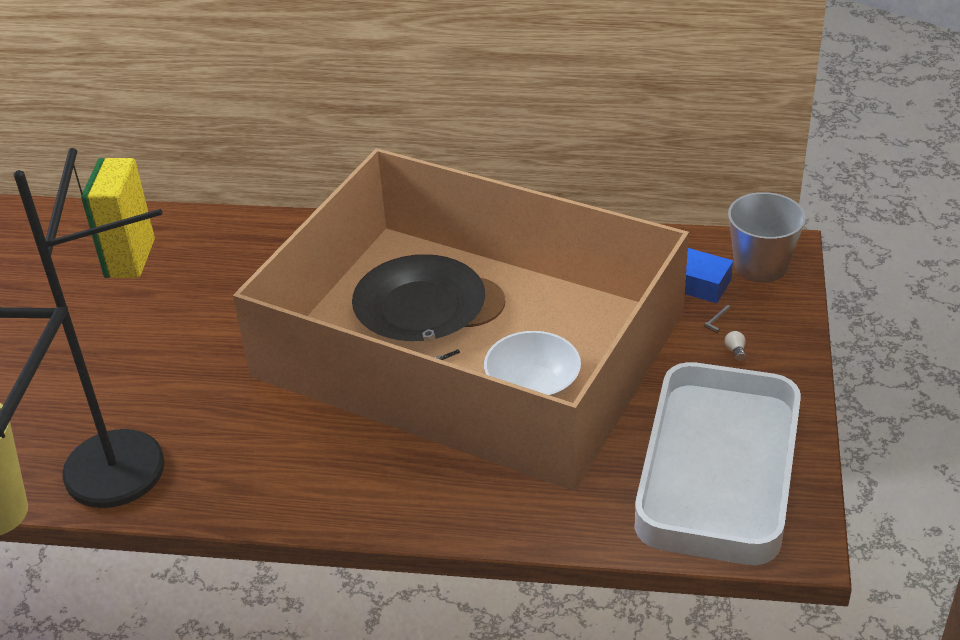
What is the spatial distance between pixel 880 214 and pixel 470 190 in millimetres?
1732

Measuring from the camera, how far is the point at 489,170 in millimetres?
2129

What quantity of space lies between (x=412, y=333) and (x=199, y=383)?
244mm

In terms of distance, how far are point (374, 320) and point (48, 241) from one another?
17.22 inches

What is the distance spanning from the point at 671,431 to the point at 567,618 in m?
0.946

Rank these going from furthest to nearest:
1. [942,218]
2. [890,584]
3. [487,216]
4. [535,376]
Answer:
[942,218], [890,584], [487,216], [535,376]

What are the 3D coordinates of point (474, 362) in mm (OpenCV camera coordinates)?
(-6, 48, 1550)

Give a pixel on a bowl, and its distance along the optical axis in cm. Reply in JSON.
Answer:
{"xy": [534, 361], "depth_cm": 153.8}

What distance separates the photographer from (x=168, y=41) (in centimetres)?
204.9

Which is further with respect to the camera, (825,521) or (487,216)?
(487,216)

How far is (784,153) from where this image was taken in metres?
2.040

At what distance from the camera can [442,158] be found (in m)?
2.126

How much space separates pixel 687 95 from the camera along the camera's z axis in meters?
1.996

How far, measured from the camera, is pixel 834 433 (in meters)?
1.449

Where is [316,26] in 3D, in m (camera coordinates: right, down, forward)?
(-0.236, -0.424, 1.999)

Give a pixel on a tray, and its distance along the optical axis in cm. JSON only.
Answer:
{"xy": [719, 464], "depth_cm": 142.0}

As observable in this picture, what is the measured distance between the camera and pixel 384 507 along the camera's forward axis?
1400 mm

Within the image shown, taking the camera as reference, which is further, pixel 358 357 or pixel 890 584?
pixel 890 584

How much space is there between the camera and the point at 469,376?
137.1cm
